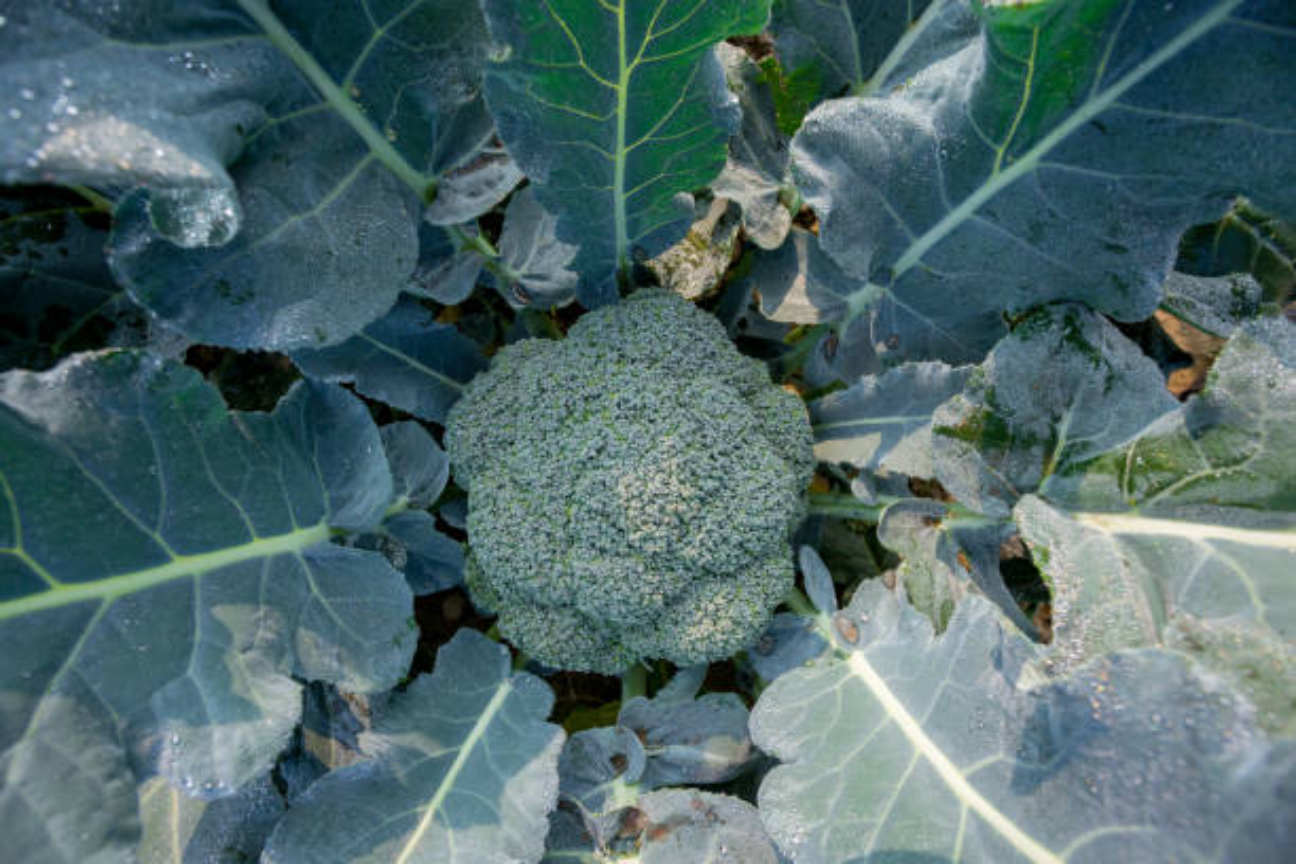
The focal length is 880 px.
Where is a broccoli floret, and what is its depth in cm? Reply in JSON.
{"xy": [632, 490], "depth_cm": 33.9}
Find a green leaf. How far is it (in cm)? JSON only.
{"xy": [1042, 407], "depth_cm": 33.3}
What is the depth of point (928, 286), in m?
0.359
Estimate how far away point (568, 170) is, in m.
0.322
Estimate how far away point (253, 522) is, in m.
0.315
